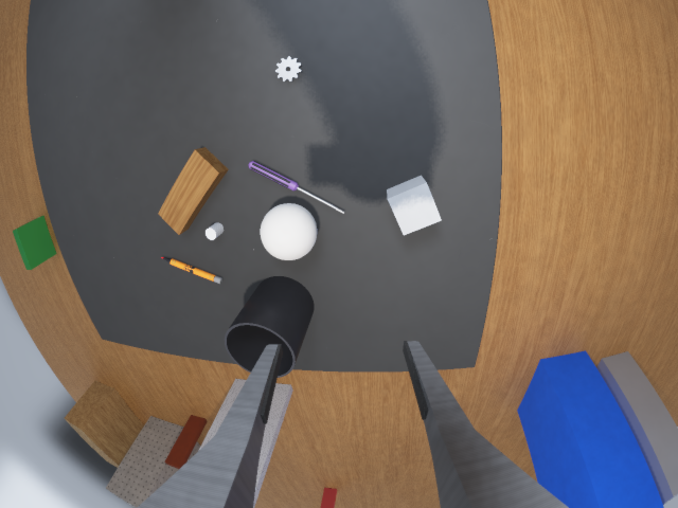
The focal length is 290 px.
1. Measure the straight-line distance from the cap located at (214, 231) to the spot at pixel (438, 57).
Approximately 34.7cm
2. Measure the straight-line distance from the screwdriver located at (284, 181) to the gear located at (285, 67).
Approximately 13.6cm
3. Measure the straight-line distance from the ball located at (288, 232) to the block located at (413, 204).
Approximately 13.4cm
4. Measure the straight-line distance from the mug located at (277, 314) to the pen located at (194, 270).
Approximately 17.8cm
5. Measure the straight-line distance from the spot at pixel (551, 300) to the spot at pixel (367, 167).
Approximately 124.4cm
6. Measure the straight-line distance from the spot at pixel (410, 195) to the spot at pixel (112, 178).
Approximately 46.2cm
